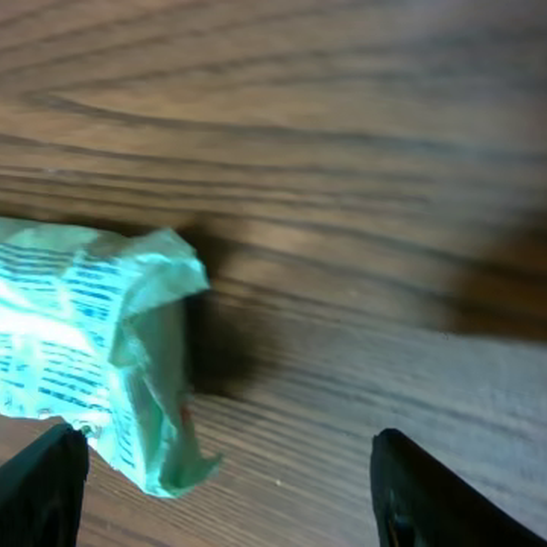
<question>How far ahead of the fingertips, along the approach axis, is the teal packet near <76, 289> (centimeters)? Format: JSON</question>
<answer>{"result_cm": 4.3}</answer>
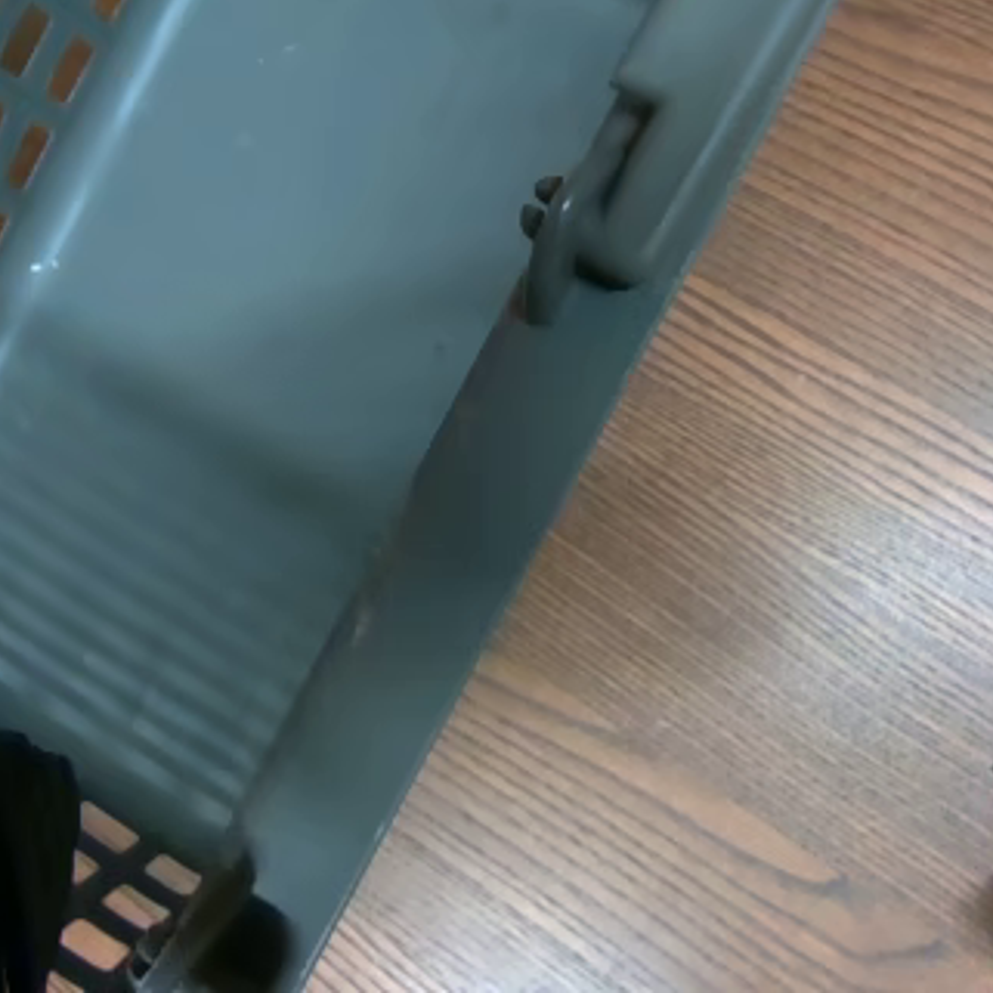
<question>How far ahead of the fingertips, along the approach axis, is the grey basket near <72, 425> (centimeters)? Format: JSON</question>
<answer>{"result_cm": 28.8}</answer>
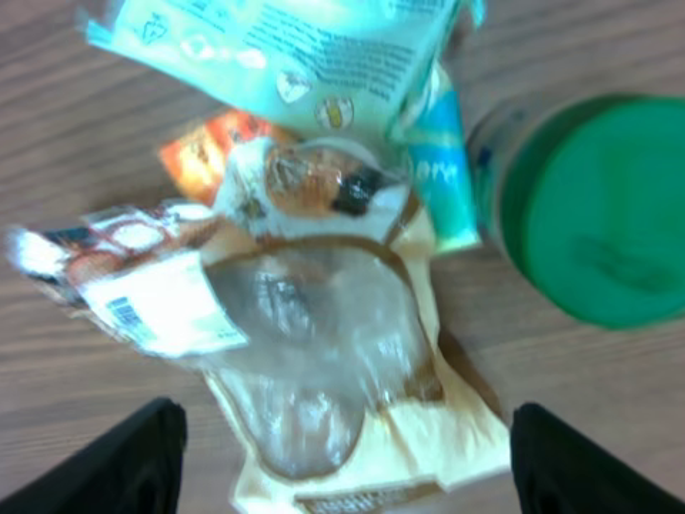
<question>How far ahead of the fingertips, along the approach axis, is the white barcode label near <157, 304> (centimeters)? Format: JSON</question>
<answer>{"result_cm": 7.1}</answer>
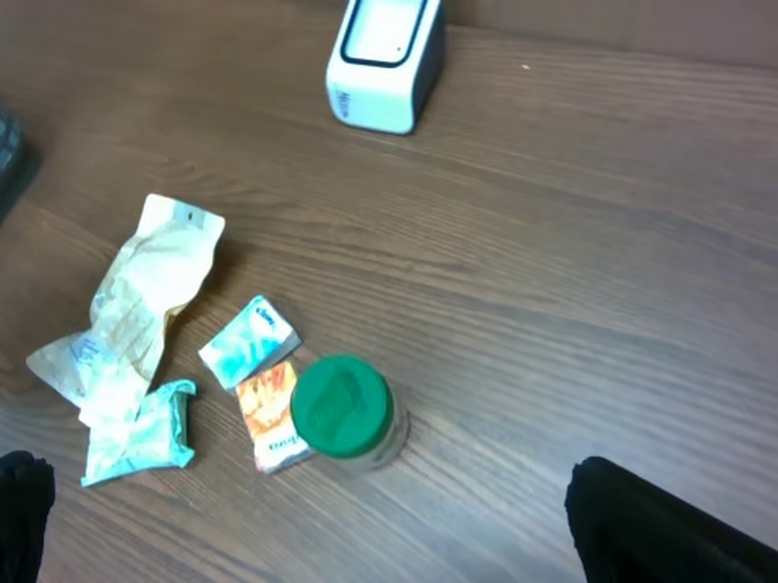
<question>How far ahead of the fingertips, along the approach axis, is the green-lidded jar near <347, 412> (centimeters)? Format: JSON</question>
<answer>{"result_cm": 20.2}</answer>
